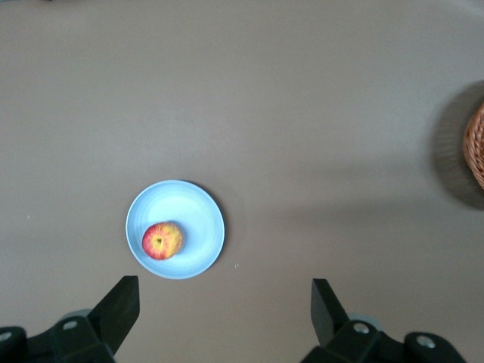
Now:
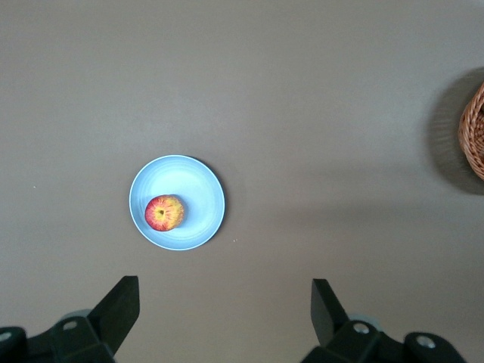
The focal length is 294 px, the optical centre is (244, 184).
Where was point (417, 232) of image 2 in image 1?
[426, 251]
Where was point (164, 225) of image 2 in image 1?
[162, 254]
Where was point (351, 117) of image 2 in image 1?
[351, 135]
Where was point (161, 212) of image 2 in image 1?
[159, 240]
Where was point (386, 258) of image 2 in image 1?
[394, 279]
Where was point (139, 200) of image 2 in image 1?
[136, 227]
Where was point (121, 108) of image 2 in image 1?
[115, 134]
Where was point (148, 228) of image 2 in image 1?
[146, 257]
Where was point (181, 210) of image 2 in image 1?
[180, 238]
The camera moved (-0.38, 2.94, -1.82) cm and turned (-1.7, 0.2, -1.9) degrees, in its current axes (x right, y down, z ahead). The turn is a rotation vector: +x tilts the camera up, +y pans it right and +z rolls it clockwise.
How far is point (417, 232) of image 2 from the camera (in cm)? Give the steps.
Match in image 1: (426, 251)
Lens distortion: small
Corrected for the turn = (426, 251) rotated by (1.7, -0.2, 1.9) degrees = (421, 248)
Disparity in y = 248 − 232 = 16 px
Pixels from centre = 248 − 184 = 64 px
Depth = (focal length × move down − pixels from centre × move ahead) / disparity = (294 × 2.94 − 64 × (-1.82)) / 16 = (864.36 − (-116.48)) / 16 = 980.84 / 16 = 61.3 cm
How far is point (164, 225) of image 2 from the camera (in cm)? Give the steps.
Match in image 1: (162, 254)
Lens distortion: small
Corrected for the turn = (162, 254) rotated by (1.7, -0.2, 1.9) degrees = (159, 242)
Disparity in y = 242 − 225 = 17 px
Pixels from centre = 242 − 184 = 58 px
Depth = (focal length × move down − pixels from centre × move ahead) / disparity = (294 × 2.94 − 58 × (-1.82)) / 17 = (864.36 − (-105.56)) / 17 = 969.92 / 17 = 57.1 cm
